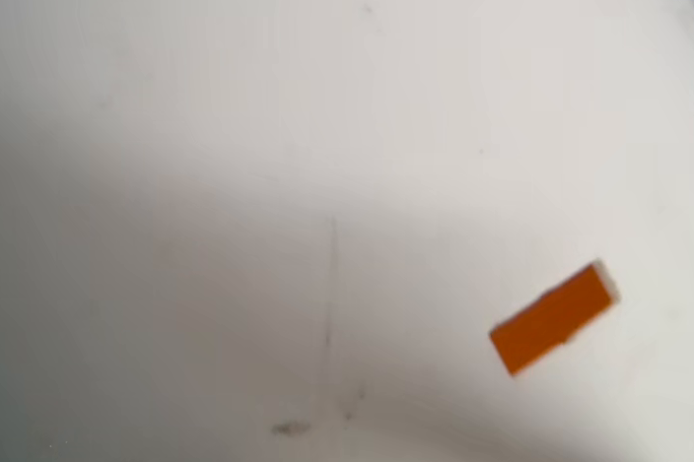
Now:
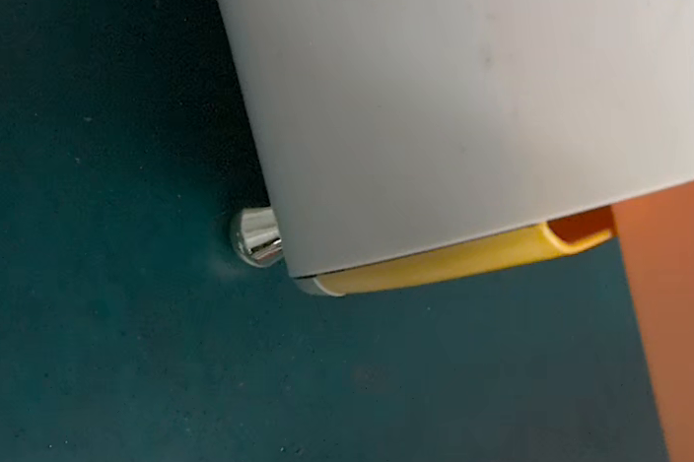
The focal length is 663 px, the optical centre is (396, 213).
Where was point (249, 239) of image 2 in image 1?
out of view
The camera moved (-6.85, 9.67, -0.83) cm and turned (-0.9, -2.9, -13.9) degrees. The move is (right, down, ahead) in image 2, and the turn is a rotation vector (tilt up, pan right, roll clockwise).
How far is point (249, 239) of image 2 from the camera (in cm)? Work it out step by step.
In image 1: out of view, so can't triangulate
Estimated depth ≈ 26.7 cm
